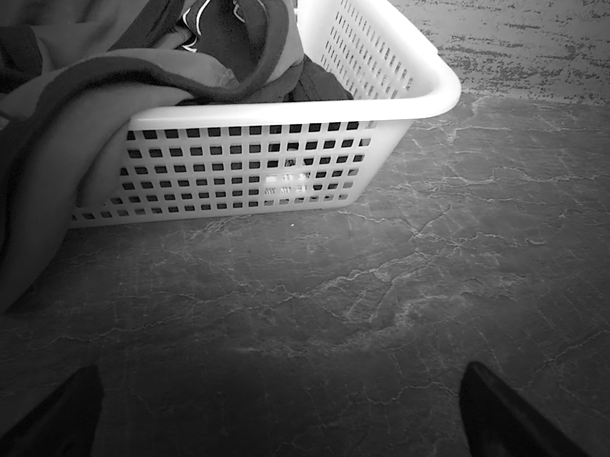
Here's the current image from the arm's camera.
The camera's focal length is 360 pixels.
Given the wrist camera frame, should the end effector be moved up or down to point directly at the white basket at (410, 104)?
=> Up.
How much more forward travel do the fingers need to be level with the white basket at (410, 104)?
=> About 11.4 cm, forward only.
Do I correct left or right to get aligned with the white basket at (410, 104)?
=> The white basket at (410, 104)? right.
